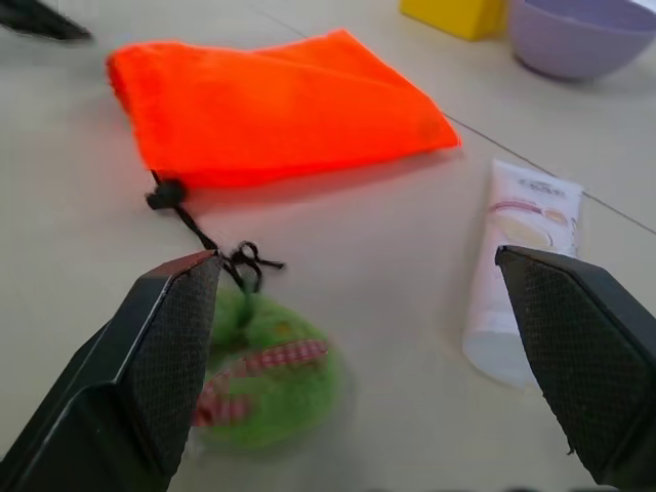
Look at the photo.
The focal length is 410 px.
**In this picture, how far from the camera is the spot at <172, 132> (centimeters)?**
I'd estimate 21.2 cm.

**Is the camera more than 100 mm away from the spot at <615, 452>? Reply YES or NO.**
NO.

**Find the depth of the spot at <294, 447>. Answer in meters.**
Its depth is about 0.138 m.

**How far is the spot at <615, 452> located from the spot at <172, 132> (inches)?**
approx 8.5 in

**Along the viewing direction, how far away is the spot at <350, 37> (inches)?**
The spot at <350, 37> sits about 13.3 in away.

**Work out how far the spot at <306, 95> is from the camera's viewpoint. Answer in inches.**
9.8 in.

